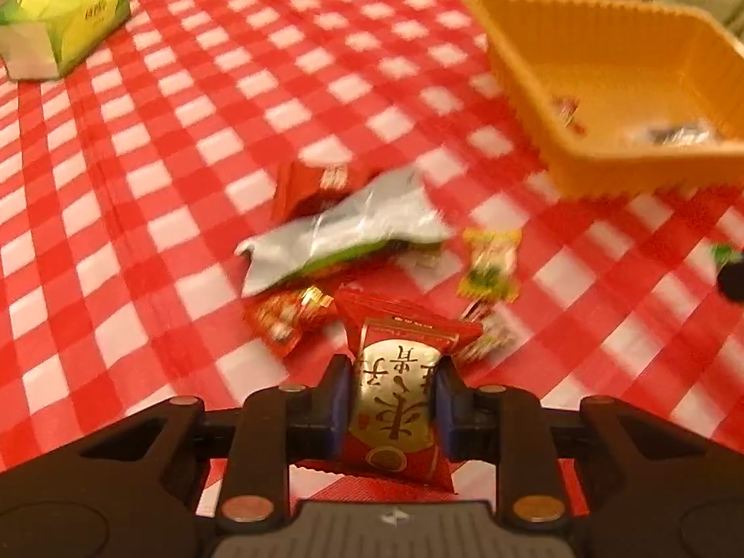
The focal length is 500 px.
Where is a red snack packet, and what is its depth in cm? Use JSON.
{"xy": [305, 189], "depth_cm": 27.6}
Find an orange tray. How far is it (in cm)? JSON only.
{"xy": [638, 66], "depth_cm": 42.5}
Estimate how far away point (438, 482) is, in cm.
13.5
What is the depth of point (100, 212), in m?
0.29
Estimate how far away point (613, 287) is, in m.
0.27
